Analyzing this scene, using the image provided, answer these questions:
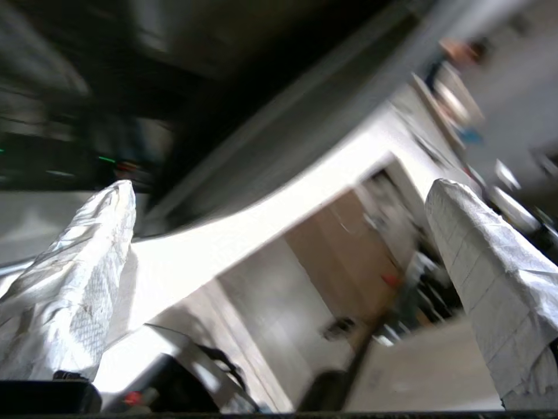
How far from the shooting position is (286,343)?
148.0 cm

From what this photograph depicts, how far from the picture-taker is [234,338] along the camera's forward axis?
1.29m

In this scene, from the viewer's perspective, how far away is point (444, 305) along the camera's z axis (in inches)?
27.88

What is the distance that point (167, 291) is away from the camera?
0.965ft

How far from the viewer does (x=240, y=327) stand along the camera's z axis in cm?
133.2

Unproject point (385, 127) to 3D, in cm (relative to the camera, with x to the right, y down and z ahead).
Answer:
(23.7, -18.5, 87.4)

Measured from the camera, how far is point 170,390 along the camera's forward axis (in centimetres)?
93.3

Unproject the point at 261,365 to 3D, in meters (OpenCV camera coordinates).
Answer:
(-0.065, 0.559, 1.342)

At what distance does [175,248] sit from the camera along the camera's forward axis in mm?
318

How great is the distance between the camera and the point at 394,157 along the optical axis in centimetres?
83.7

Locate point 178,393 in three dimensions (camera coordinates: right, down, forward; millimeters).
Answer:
(-261, 477, 950)

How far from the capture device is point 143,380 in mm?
894
